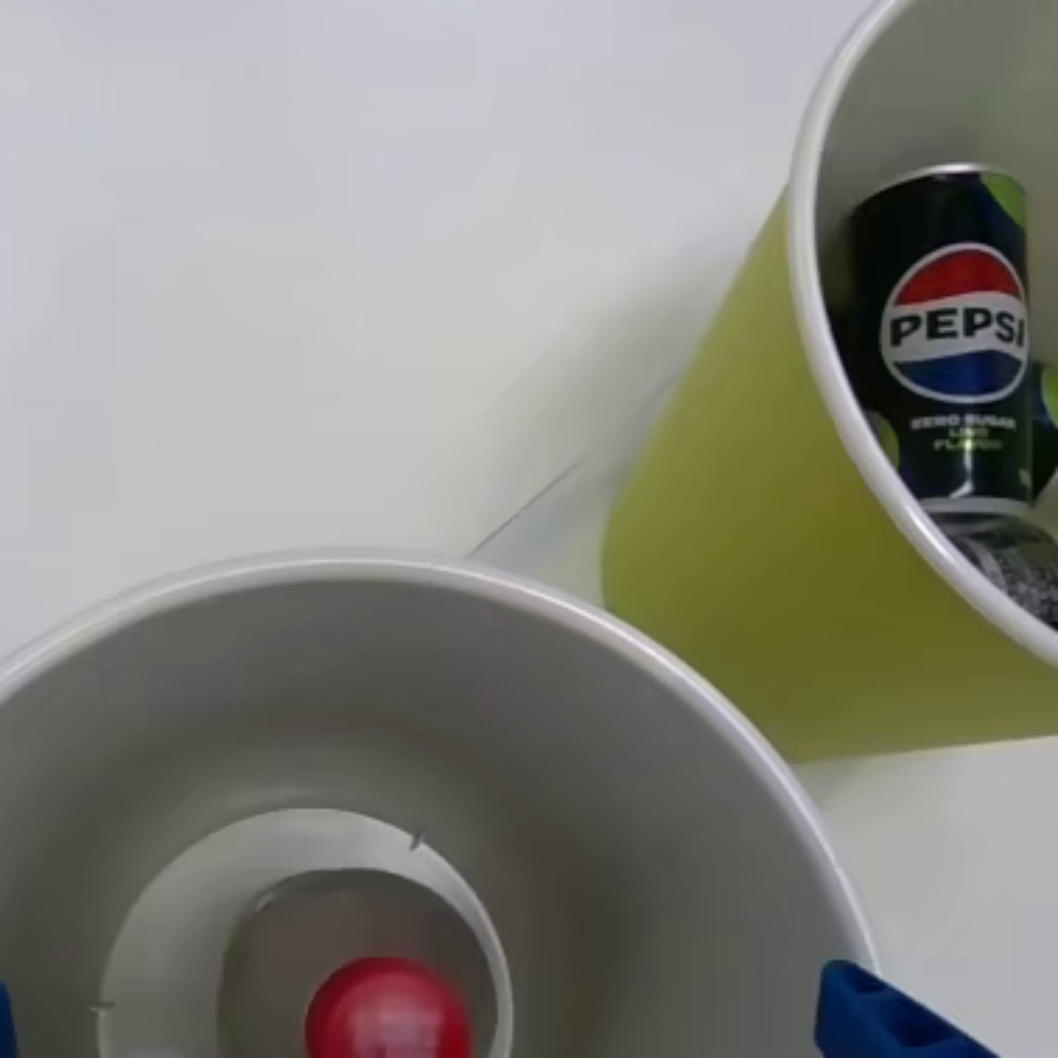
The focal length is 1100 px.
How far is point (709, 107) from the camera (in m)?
0.487
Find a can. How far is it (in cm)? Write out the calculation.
Position in the image: (939, 340)
Edges: (933, 169), (943, 502)
Apparent size = √((943 − 933)² + (502 − 169)²) = 333 px
Physical size ≈ 10.2 cm
Depth = focal length × physical size ÷ apparent size = 1100 × 10.2 ÷ 333 = 33.7 cm
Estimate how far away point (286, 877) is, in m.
0.376
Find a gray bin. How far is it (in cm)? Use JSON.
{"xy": [684, 773], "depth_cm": 23.6}
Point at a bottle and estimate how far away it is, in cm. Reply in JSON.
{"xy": [387, 1039], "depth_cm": 29.9}
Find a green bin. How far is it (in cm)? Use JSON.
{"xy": [729, 549], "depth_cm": 31.7}
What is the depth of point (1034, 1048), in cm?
44.7
